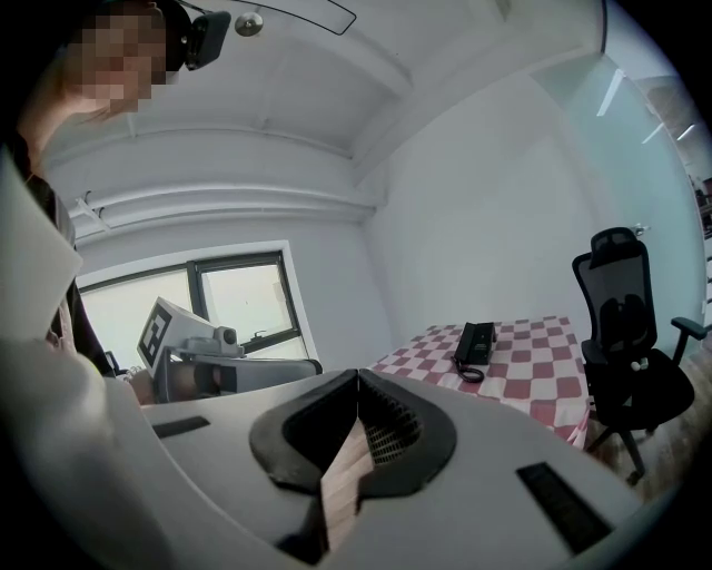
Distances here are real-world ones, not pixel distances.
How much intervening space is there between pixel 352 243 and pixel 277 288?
3.367 ft

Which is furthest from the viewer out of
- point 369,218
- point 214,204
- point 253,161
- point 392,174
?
point 369,218

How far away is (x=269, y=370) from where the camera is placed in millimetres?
107

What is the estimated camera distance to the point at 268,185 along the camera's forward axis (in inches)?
41.20

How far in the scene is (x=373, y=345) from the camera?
1.90 metres

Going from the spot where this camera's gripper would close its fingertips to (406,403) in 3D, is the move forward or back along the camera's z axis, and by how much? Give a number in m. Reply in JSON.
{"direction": "back", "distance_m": 0.043}

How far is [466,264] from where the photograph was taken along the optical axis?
51.85 inches

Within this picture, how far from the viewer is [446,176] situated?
1.27 meters

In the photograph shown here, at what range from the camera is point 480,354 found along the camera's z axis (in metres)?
0.50

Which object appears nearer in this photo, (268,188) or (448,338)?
(448,338)

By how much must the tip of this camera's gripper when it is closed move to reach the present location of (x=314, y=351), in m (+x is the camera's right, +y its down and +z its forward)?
(-0.402, 0.566, 1.398)

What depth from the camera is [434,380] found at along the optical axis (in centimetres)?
51.2

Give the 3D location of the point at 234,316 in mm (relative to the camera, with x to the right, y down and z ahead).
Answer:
(-1177, 296, 1384)

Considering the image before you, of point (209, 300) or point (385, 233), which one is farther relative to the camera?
point (385, 233)

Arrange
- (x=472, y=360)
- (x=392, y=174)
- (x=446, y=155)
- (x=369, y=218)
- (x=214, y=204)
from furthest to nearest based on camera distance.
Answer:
(x=369, y=218)
(x=392, y=174)
(x=446, y=155)
(x=214, y=204)
(x=472, y=360)

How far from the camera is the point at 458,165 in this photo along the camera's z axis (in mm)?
1160

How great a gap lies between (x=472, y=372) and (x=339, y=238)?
1.80 m

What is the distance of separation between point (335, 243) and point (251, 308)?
3.723 ft

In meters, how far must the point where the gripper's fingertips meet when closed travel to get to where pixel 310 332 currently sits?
1.50

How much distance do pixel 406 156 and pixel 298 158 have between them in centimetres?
124.9

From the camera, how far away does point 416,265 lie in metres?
1.70

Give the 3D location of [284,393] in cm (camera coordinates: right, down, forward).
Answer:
(-3.5, 5.2, 6.9)

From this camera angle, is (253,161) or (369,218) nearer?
(253,161)

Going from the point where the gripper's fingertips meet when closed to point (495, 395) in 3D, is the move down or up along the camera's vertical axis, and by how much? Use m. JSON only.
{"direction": "down", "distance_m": 0.240}

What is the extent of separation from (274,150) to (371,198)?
1258mm

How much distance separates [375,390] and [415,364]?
0.69 metres

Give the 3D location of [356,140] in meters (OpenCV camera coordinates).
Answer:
(-0.016, -2.167, 2.063)
